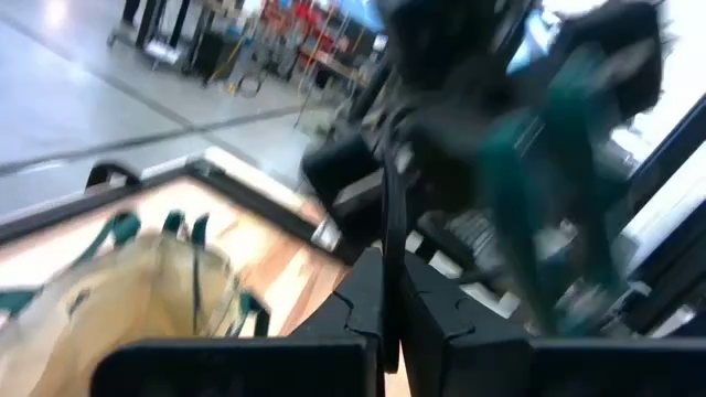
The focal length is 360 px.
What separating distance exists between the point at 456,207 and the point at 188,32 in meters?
4.437

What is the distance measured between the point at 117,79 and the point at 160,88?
1.219ft

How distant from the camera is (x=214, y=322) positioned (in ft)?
1.089

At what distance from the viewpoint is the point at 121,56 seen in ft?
11.348

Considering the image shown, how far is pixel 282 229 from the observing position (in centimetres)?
72.3

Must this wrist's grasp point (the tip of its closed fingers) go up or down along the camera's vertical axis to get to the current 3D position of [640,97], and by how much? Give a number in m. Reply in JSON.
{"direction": "up", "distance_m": 0.067}

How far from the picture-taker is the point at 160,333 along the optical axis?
37.5 centimetres

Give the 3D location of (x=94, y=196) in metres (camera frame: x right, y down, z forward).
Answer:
(-0.388, -0.008, 0.524)

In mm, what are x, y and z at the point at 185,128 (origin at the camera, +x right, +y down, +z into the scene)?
(-1375, -595, 2871)

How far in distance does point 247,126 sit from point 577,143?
3756 millimetres

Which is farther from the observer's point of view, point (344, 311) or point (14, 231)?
point (14, 231)

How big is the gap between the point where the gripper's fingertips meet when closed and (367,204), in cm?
7.9

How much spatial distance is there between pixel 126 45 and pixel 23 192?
2.823 metres

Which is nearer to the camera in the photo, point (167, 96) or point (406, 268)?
point (406, 268)

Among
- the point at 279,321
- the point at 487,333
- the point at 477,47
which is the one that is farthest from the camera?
the point at 279,321

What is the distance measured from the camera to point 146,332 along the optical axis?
0.371 m

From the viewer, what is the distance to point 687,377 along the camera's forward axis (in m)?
0.036

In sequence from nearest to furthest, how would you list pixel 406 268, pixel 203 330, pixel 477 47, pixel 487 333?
pixel 487 333 → pixel 406 268 → pixel 477 47 → pixel 203 330

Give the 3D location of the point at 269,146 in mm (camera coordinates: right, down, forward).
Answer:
(-831, -539, 3437)

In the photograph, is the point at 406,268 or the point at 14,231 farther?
the point at 14,231

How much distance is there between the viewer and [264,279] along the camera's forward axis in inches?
23.00

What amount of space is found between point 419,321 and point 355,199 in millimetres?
114

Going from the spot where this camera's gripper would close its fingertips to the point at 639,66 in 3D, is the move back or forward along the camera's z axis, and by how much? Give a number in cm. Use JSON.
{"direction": "forward", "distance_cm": 4.6}

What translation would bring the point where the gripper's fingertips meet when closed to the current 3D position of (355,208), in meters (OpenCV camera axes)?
(-0.010, -0.016, 0.076)

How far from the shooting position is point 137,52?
3690mm

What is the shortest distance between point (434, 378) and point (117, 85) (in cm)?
359.9

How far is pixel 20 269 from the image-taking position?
399 mm
